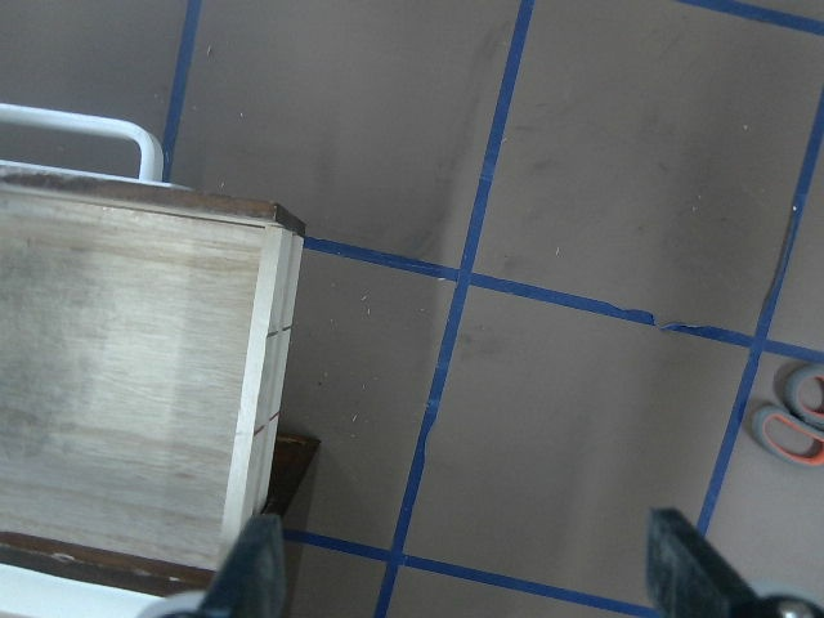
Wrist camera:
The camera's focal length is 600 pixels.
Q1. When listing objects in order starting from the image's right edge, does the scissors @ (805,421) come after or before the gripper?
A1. before

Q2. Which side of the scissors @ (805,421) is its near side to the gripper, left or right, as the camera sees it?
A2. left

